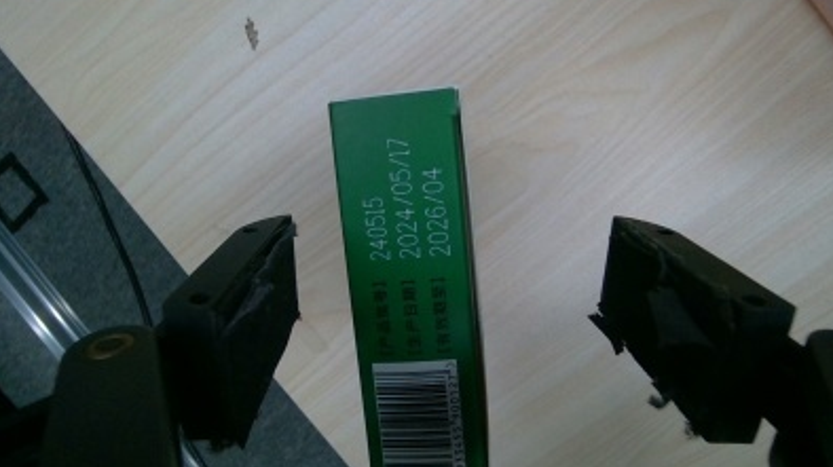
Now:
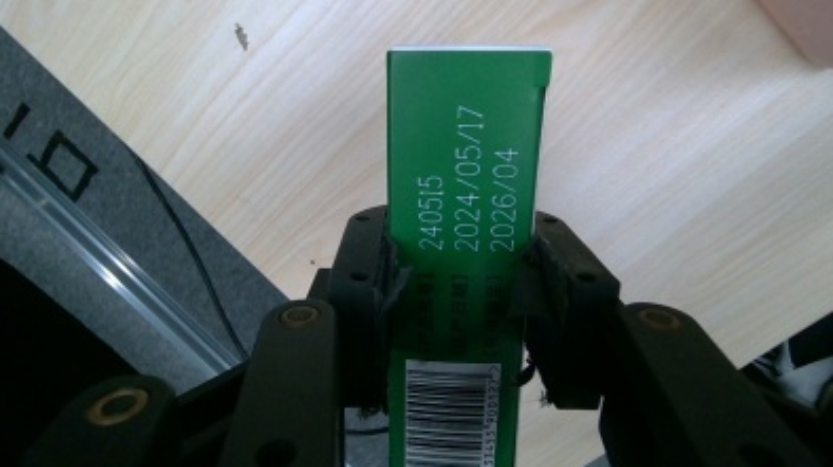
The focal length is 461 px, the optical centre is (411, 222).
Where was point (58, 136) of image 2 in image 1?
[9, 159]
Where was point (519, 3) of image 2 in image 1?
[585, 31]
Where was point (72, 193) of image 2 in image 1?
[12, 222]
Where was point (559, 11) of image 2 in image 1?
[629, 45]
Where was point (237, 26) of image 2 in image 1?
[249, 21]
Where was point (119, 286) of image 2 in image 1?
[46, 334]
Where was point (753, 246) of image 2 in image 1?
out of view
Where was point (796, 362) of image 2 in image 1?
out of view
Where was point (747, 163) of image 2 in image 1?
out of view
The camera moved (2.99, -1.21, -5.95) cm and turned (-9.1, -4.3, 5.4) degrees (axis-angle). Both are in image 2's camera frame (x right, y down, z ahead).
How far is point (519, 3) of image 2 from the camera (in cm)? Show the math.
In image 1: (585, 31)
Lens distortion: small
Without the rotation = (585, 31) rotated by (9.1, 4.3, -5.4) degrees = (619, -90)
Shift in x = 619 - 519 = 100 px
Pixels from centre = 619 - 411 = 208 px
Depth = (focal length * move right - pixels from centre * move ahead) / shift = (461 * 2.99 - 208 * (-5.95)) / 100 = (1378.39 - (-1237.6)) / 100 = 2615.99 / 100 = 26.2 cm
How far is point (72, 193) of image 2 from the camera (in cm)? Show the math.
In image 1: (12, 222)
Lens distortion: small
Without the rotation = (12, 222) rotated by (9.1, 4.3, -5.4) degrees = (65, 185)
Shift in y = 185 - 193 = -8 px, too small to triangulate
Depth by eye ~ 105.2 cm
